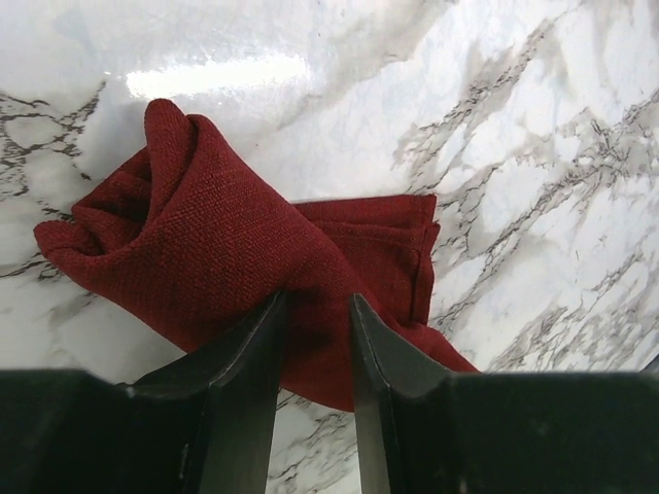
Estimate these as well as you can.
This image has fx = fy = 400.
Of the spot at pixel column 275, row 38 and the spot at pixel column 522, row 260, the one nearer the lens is the spot at pixel column 275, row 38.
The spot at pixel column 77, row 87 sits 113 millimeters from the camera.
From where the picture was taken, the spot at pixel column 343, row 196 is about 176 millimeters away.
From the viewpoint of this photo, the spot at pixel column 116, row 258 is 109 millimeters away.
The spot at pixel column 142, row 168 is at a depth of 121 millimeters.
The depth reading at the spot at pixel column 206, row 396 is 61 millimeters.
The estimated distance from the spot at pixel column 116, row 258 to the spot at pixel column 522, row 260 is 254 millimeters.
